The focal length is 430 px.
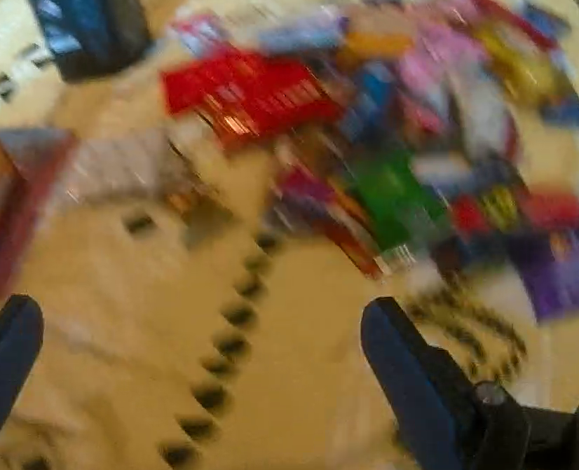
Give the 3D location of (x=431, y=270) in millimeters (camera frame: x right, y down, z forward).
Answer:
(83, 21, 239)

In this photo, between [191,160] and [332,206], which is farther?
[191,160]

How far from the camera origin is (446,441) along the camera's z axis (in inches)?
2.95

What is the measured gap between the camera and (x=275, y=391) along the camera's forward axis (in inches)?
8.19

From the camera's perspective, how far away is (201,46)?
38.7cm

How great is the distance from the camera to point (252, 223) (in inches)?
10.99

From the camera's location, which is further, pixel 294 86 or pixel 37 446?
pixel 294 86

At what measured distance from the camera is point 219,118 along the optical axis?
0.326 m

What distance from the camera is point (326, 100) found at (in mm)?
319

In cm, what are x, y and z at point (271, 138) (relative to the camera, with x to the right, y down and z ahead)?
(-1.2, -7.1, 31.2)

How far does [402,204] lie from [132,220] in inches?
7.14

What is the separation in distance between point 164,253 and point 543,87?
305mm

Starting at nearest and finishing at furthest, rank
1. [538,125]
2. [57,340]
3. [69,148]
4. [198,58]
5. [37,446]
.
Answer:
1. [37,446]
2. [57,340]
3. [538,125]
4. [69,148]
5. [198,58]

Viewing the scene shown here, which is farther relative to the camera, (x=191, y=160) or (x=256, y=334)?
(x=191, y=160)

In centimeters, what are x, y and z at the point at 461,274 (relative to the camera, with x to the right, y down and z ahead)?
(9.9, 2.4, 23.2)

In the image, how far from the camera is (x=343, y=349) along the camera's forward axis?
0.219 meters

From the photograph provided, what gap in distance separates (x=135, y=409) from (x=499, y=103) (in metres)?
0.291

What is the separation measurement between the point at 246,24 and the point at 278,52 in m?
0.115

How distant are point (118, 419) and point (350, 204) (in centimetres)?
17.7

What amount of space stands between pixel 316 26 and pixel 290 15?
98 millimetres

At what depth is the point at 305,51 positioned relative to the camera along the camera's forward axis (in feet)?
1.109

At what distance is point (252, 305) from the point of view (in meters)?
0.243

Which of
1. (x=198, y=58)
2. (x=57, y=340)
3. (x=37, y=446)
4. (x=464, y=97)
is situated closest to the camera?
(x=37, y=446)
